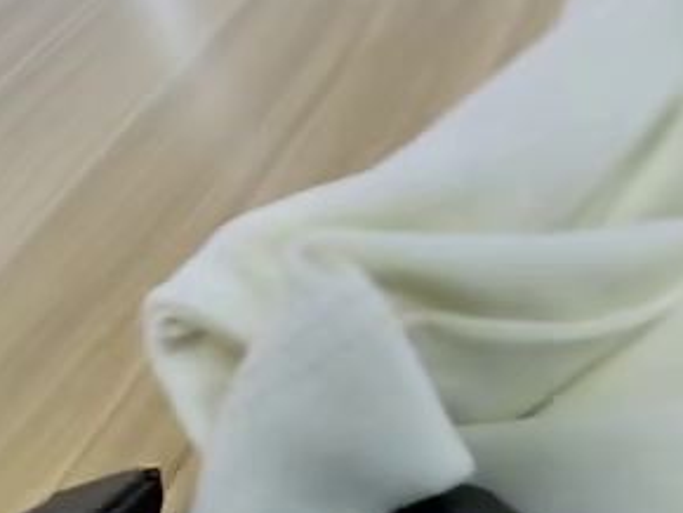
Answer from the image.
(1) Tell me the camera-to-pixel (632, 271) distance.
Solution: about 4.5 inches
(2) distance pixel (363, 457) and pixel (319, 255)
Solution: about 1.1 inches
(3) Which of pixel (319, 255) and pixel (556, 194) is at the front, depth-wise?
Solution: pixel (319, 255)
